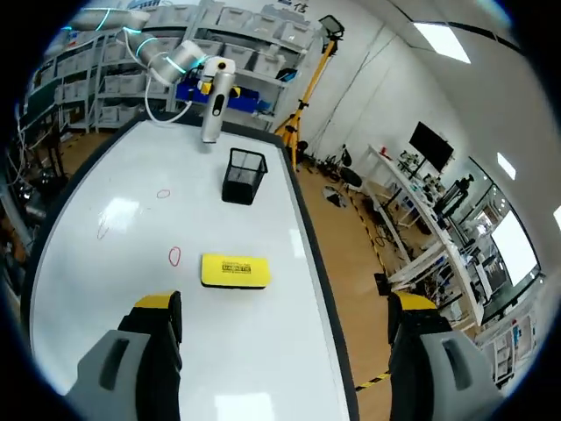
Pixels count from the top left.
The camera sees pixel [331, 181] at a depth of 256.4 cm.
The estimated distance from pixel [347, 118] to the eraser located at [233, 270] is 274.6 cm.
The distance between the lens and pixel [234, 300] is 25.9 cm.
